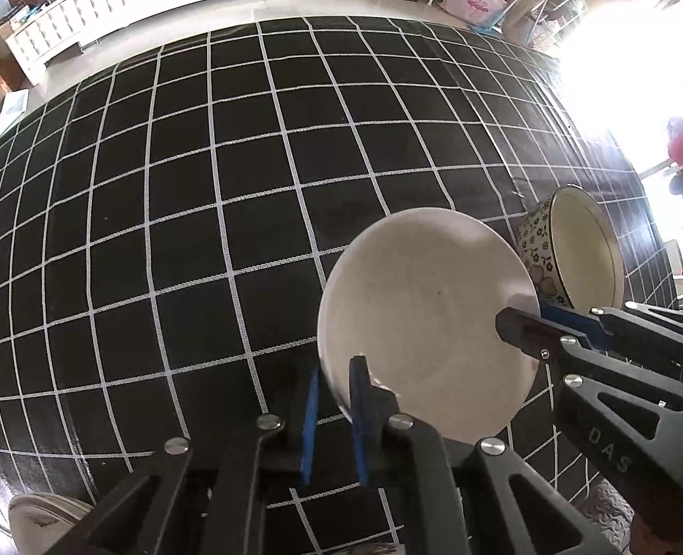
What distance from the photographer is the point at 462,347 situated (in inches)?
5.83

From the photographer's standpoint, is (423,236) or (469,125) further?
(469,125)

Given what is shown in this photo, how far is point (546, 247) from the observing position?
14.6 cm

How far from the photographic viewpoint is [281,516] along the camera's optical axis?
0.135m

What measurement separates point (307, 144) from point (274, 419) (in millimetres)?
176

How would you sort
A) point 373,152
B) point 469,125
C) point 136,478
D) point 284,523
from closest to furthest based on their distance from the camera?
point 136,478, point 284,523, point 373,152, point 469,125

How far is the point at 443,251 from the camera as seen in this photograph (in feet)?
0.461

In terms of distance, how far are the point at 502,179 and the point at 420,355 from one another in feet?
0.563

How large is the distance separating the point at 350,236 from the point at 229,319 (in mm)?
87

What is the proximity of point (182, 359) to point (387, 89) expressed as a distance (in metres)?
0.255

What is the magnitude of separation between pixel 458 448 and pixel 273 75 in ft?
0.880

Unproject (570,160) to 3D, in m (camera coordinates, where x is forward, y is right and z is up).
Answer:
(0.254, 0.269, 0.138)

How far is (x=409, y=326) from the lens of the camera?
15.1 centimetres

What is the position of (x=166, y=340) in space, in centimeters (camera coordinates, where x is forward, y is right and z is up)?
(14.8, -10.0, -3.6)

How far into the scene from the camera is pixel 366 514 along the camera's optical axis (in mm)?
143

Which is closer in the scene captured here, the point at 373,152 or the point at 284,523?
the point at 284,523

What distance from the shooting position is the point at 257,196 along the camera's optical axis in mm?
177

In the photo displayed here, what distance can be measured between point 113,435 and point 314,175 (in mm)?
215

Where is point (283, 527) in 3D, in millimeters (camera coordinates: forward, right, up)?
(133, -34, -153)

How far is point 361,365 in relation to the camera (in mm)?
108

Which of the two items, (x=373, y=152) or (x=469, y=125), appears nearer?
(x=373, y=152)

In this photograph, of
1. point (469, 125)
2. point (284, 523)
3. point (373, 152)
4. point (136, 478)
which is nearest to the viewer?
point (136, 478)

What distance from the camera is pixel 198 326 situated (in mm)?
154
